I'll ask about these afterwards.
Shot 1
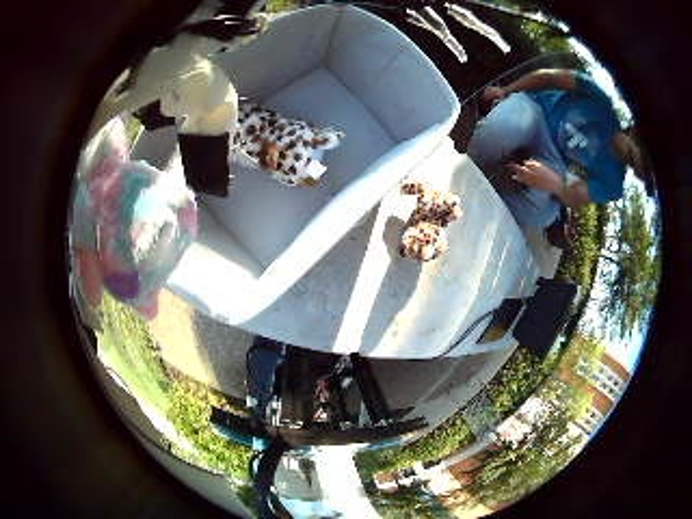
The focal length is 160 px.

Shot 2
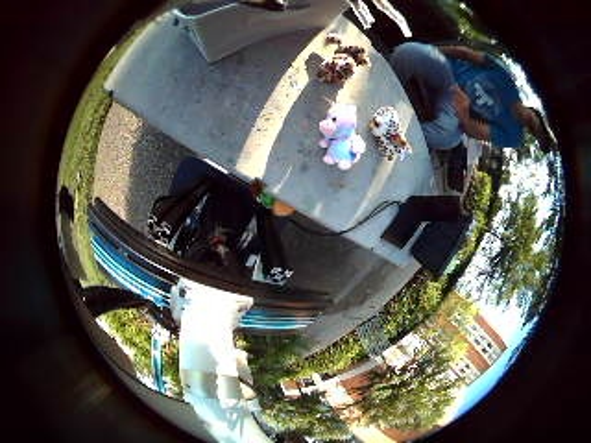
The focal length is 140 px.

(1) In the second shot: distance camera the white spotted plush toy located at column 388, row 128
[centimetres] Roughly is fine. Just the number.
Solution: 32
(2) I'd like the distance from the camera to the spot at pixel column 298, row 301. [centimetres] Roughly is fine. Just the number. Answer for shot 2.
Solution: 26
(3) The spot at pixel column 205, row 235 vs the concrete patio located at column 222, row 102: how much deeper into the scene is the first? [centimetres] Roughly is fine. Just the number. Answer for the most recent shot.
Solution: 13
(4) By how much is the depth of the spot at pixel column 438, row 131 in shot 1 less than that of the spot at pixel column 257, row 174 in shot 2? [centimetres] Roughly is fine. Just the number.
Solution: 17
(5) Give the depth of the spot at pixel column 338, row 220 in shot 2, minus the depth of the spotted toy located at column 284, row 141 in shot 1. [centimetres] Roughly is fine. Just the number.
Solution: 31
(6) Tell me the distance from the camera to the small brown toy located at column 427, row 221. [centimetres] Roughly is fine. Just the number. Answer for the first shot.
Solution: 28
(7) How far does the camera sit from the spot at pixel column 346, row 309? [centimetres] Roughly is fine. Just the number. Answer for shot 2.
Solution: 212
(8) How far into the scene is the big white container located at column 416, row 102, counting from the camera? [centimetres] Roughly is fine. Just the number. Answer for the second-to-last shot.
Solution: 17
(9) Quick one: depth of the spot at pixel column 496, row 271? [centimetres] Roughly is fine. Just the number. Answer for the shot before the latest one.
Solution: 46
